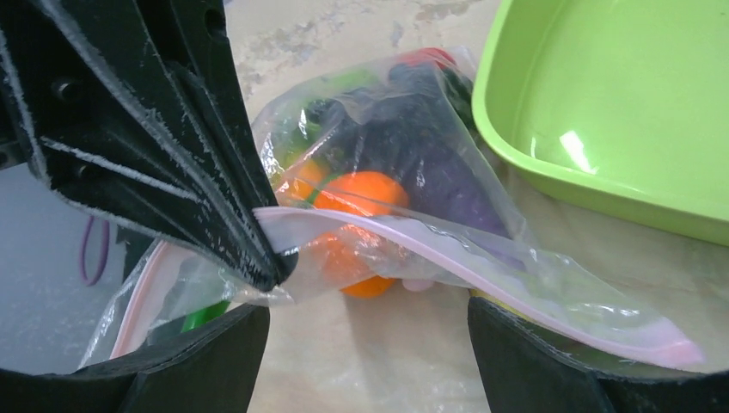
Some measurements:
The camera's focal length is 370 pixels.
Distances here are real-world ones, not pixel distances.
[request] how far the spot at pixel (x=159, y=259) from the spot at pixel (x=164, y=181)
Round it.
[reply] About 4 centimetres
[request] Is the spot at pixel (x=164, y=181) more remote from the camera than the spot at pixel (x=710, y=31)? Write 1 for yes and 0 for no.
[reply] 0
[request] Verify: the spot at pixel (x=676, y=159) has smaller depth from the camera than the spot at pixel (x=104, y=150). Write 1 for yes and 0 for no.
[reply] 0
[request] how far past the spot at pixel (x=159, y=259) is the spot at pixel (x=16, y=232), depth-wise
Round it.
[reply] About 40 centimetres
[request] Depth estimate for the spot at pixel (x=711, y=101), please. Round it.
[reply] About 26 centimetres
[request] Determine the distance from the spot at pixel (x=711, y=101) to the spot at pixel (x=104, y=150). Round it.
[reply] About 35 centimetres
